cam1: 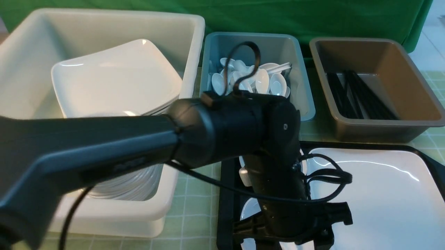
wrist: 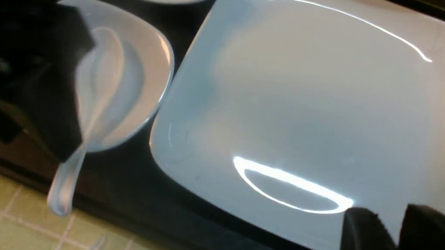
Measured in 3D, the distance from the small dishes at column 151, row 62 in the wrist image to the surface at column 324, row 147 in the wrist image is 165 millimetres.
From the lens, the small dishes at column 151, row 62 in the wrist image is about 344 millimetres away.
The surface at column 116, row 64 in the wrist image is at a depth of 341 millimetres.
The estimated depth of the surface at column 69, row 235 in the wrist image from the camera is 292 millimetres.
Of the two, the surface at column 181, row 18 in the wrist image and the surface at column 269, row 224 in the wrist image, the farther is the surface at column 181, row 18 in the wrist image.
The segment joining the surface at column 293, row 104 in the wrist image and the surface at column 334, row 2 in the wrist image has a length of 114 millimetres.
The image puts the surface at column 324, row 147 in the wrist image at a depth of 324 millimetres.
